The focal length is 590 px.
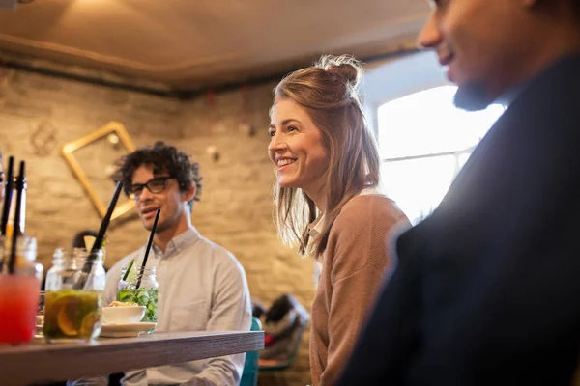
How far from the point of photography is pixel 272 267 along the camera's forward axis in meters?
5.07

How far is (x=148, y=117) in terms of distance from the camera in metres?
5.56

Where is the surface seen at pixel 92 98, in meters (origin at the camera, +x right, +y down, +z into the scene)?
(-1.77, -0.84, 5.26)

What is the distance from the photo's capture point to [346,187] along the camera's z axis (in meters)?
1.76

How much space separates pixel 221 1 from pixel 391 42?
1.45 m

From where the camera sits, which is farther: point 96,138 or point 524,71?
point 96,138

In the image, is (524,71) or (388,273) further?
(388,273)

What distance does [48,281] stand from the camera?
1.12 m

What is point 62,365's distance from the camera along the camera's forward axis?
908 millimetres

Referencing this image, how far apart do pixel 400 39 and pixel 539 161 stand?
4.27 meters

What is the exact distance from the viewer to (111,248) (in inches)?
203

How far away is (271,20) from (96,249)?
3446mm

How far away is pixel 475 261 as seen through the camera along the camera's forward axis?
2.08ft

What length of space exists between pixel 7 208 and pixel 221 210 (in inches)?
172

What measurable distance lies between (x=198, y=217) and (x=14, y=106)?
1843mm

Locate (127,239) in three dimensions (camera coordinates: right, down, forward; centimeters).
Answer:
(-145, 42, 524)

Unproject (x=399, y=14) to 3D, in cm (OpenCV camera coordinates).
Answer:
(80, -130, 428)

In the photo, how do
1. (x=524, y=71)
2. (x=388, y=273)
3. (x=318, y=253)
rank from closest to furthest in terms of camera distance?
1. (x=524, y=71)
2. (x=388, y=273)
3. (x=318, y=253)

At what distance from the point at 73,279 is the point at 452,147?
404 cm

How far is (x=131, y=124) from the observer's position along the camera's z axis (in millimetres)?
5422

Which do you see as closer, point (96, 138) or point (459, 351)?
point (459, 351)

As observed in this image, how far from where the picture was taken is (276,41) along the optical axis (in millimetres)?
4734

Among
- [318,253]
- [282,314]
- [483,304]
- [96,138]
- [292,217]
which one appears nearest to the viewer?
[483,304]
